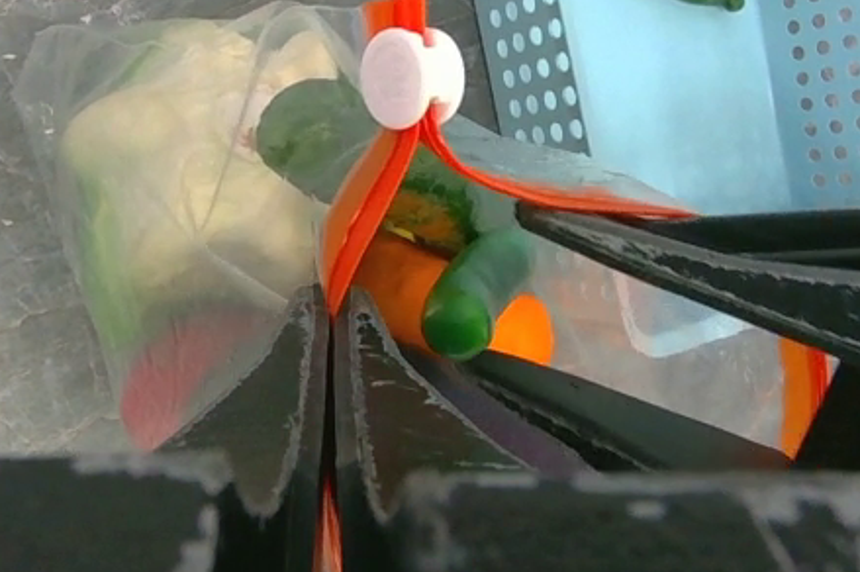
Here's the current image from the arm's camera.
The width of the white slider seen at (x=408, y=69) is 16 mm.
